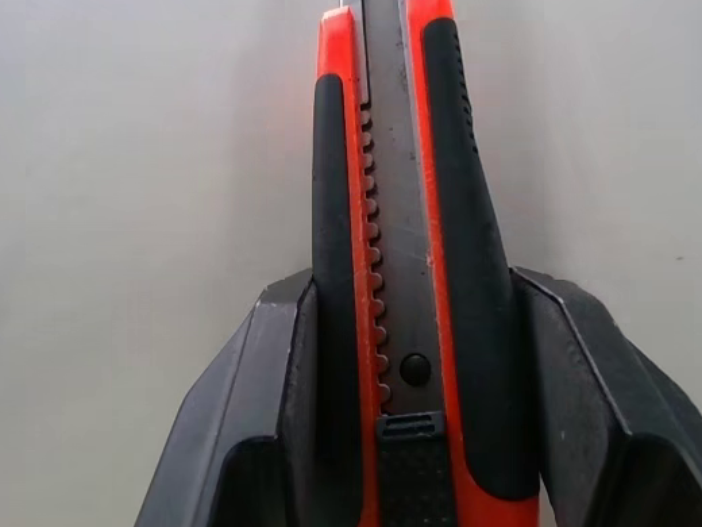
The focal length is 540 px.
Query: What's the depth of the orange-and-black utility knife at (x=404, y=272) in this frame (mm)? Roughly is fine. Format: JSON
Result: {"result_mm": 88}
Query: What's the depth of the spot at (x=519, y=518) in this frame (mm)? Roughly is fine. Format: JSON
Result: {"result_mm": 71}
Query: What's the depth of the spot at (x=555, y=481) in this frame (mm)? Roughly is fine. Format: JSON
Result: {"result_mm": 69}
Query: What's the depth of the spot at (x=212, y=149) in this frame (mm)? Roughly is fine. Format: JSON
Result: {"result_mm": 116}
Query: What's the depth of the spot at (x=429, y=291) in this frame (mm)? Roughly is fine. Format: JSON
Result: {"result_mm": 86}
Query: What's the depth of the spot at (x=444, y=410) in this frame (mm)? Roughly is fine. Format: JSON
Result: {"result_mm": 79}
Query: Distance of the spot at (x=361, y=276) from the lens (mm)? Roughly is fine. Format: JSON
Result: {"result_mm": 85}
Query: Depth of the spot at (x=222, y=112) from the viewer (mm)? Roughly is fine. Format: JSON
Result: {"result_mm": 119}
